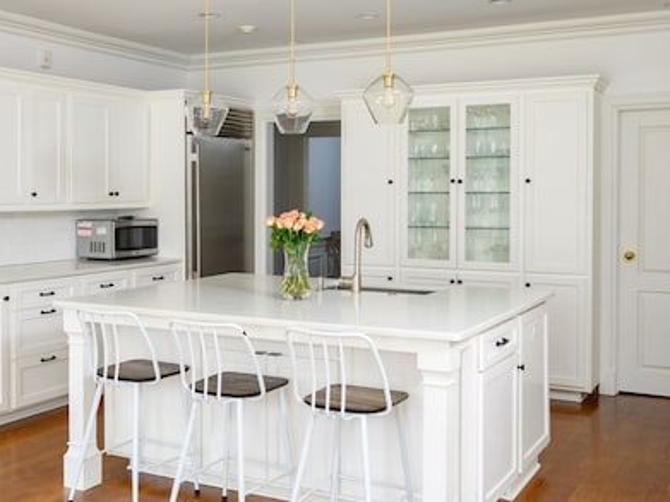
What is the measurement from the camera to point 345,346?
11.6 feet

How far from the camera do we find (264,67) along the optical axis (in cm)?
728

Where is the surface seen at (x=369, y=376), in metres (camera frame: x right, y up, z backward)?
(0.14, -0.50, -3.67)

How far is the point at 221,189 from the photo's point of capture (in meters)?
6.94

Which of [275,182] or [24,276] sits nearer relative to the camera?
[24,276]

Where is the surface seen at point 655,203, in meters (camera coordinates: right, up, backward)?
(2.11, 0.32, -6.10)

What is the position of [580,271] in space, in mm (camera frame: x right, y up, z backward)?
(1540, -126, -5806)

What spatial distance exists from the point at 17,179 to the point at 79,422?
2.03 metres

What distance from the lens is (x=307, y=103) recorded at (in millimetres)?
4045

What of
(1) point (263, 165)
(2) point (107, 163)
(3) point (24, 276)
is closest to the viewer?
(3) point (24, 276)

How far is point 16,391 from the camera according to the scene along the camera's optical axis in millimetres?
5092

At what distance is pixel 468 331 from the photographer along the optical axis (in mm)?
3233

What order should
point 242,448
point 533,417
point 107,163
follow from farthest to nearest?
point 107,163 → point 533,417 → point 242,448

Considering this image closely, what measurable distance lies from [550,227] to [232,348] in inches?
108

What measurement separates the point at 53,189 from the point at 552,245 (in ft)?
10.6

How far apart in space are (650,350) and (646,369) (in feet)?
0.42

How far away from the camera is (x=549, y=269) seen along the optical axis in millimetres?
5899

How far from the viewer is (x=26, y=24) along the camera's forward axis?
5.74m

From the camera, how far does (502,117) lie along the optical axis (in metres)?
5.98

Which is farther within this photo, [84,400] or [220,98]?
[220,98]

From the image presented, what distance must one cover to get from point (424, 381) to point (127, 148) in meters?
3.75

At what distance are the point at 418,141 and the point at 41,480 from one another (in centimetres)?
338

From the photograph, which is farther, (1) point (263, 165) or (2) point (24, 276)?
(1) point (263, 165)
